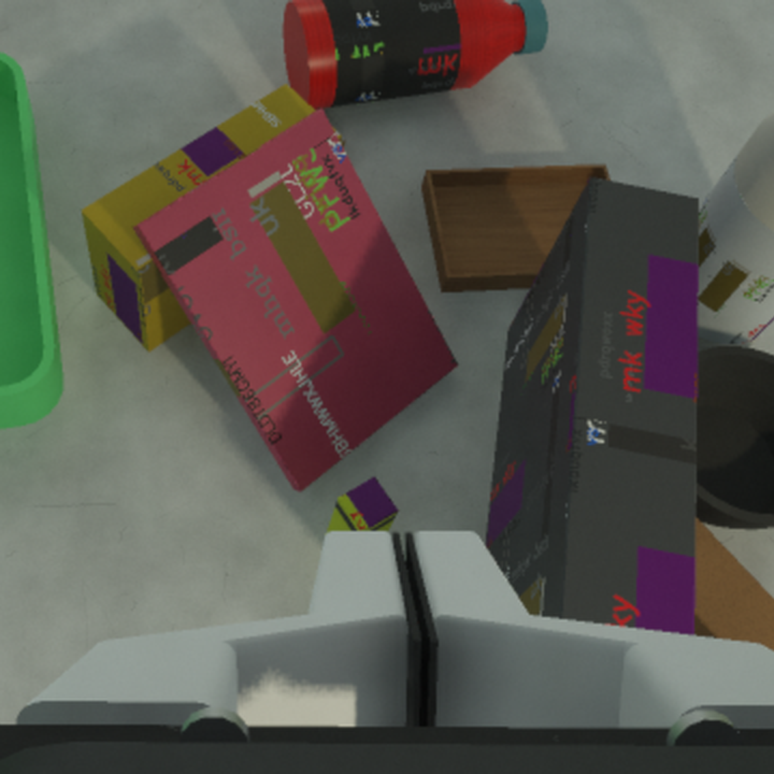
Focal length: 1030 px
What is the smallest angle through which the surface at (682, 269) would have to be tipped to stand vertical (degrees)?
approx. 90°
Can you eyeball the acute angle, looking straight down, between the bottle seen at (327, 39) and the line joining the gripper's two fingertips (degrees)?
approx. 14°
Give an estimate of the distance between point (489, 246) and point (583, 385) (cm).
approx. 20 centimetres
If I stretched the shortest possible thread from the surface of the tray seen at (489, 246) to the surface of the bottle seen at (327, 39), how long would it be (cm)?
approx. 5 centimetres
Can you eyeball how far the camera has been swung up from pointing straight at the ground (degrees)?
approx. 28°
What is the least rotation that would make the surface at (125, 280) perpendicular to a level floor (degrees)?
approx. 0°
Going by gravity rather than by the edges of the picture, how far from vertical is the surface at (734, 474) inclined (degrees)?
approx. 90°
